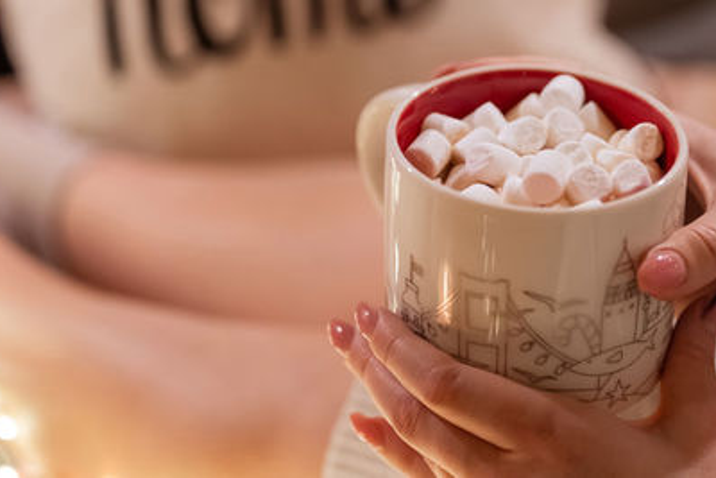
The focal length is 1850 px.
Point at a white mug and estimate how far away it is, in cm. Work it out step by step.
Position in the image: (525, 255)
Edges: (378, 97), (657, 380)
Size in pixels = √((657 − 378)² + (380 − 97)²) = 397 px
Physical size ≈ 12.0 cm
Distance = focal length × physical size ÷ size in pixels = 1850 × 12.0 ÷ 397 = 55.9 cm
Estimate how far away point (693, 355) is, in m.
0.61
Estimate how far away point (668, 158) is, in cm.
56.7
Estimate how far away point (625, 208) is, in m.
0.54
